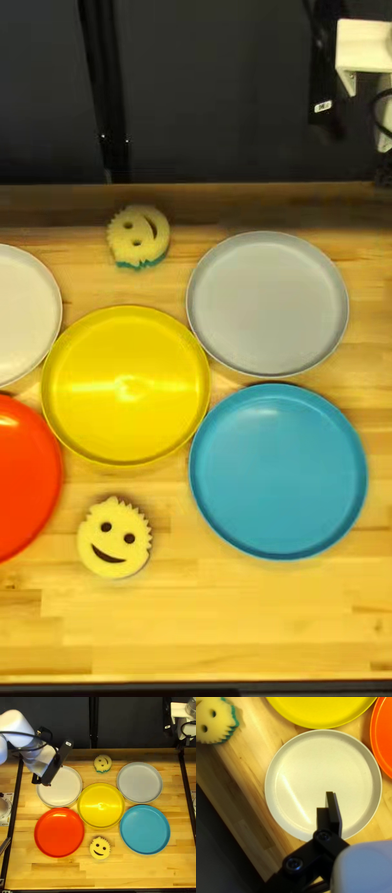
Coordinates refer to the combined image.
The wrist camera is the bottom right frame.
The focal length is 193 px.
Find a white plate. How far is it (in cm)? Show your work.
Position in the image: (317, 777)
Edge pixels: (264, 788), (381, 781)
Size in pixels = sqrt((381 - 264)^2 + (788 - 781)^2) = 117 px
True size ≈ 25.2 cm
Distance from the camera = focal length * true size / size in pixels = 193 * 25.2 / 117 = 41.6 cm
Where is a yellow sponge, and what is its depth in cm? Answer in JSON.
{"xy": [205, 720], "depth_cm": 37.4}
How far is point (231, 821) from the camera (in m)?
0.476
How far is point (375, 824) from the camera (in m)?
0.455
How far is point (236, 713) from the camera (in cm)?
40.4
